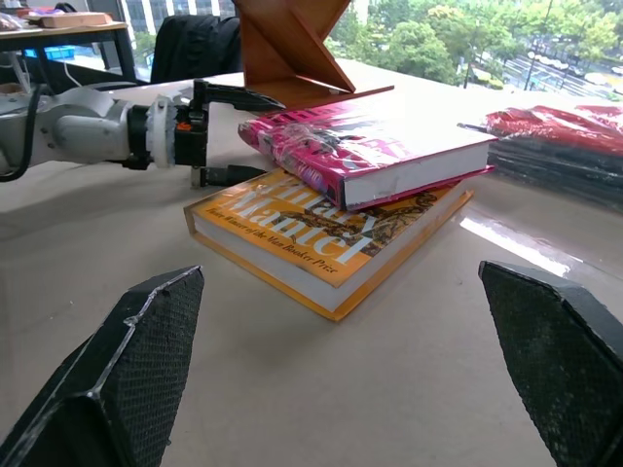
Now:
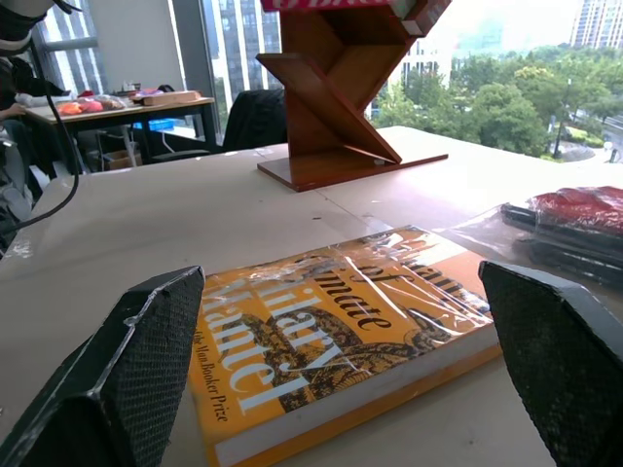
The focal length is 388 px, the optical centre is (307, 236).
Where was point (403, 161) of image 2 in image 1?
[357, 90]
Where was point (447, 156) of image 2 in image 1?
[393, 87]
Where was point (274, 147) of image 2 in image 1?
[220, 77]
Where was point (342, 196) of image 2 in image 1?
hidden
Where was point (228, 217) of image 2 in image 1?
hidden
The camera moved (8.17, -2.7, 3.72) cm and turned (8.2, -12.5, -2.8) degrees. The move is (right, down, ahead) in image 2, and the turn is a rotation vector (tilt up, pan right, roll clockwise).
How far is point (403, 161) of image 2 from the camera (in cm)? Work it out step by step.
Same point in image 1: (357, 90)
Lens distortion: small
Without the rotation = (357, 90) rotated by (-8.2, 12.5, 2.8) degrees = (449, 149)
Parallax in x = 449 - 403 = 46 px
Pixels from centre = 449 - 307 = 142 px
Depth = (focal length * move right - pixels from centre * move ahead) / parallax = (388 * 8.17 - 142 * 3.72) / 46 = (3169.96 - 528.24) / 46 = 2641.72 / 46 = 57.4 cm
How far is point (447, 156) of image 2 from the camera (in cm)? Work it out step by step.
Same point in image 1: (393, 87)
Lens distortion: small
Without the rotation = (393, 87) rotated by (-8.2, 12.5, 2.8) degrees = (488, 146)
Parallax in x = 488 - 447 = 41 px
Pixels from centre = 488 - 307 = 181 px
Depth = (focal length * move right - pixels from centre * move ahead) / parallax = (388 * 8.17 - 181 * 3.72) / 41 = (3169.96 - 673.32) / 41 = 2496.64 / 41 = 60.9 cm
